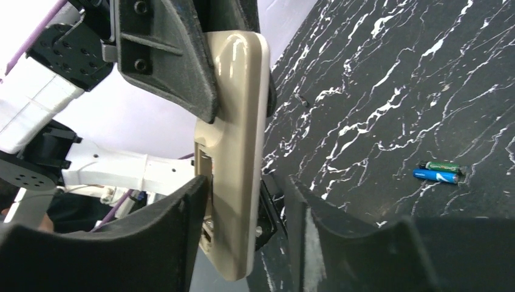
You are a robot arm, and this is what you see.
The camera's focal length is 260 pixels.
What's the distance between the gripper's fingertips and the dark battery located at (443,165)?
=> The dark battery located at (443,165) is 10 in away.
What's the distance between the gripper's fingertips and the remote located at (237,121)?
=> The remote located at (237,121) is 2 in away.
